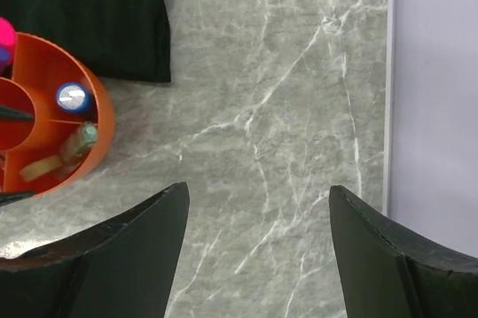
distance from camera to the pink cap at (1,35) ... 278 mm
the pink cap at (1,35) left/right of gripper ... left
